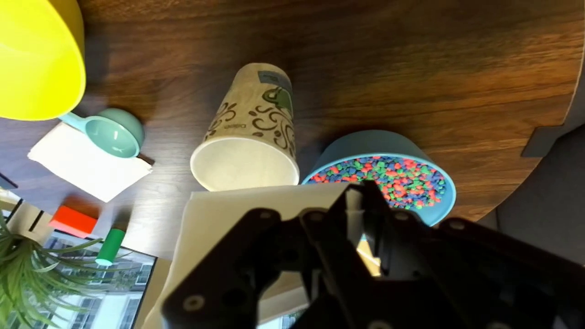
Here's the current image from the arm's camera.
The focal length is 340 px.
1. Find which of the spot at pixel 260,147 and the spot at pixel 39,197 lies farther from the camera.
The spot at pixel 39,197.
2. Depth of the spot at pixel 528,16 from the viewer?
Approx. 27.2 centimetres.
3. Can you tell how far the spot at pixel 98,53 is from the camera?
Approx. 32.8 centimetres.
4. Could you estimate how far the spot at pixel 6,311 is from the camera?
Approx. 80.9 centimetres.
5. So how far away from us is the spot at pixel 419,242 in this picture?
Approx. 10.2 centimetres.
